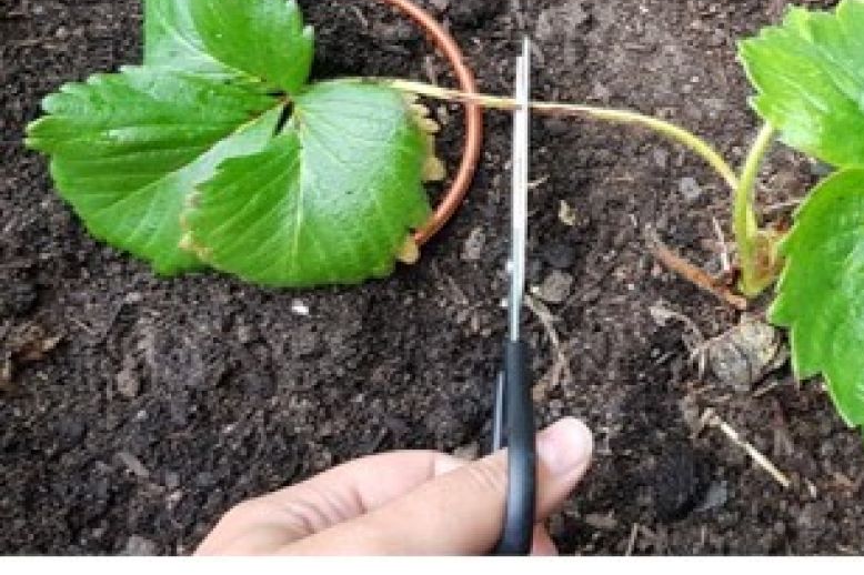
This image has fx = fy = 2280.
* **object width the strawberry plant @ (x=238, y=144):** 5.8 inches
* **the scissors @ (x=514, y=345) size along longest axis:** 7.3 inches
